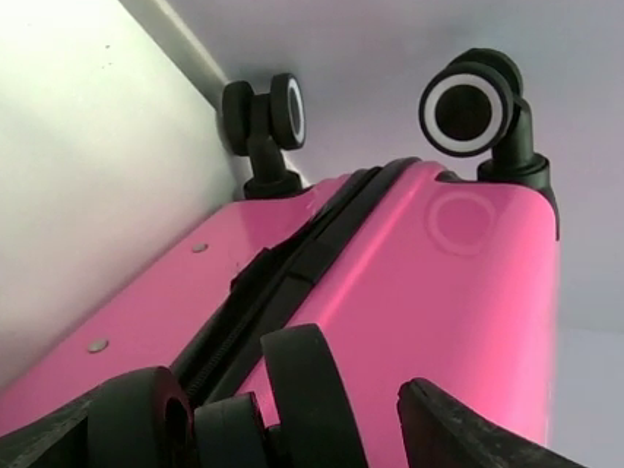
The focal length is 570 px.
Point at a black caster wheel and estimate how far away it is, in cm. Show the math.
Position in the image: (236, 95)
Edge pixels: (232, 150), (239, 80)
Size in the image = √((239 − 232)² + (150 − 80)²) = 70 px
Real size ≈ 4.6 cm
Depth = focal length × real size / size in the image = 570 × 4.6 / 70 = 37.5 cm
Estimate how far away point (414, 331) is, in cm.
21.5
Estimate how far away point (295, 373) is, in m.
0.120
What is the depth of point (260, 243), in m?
0.305
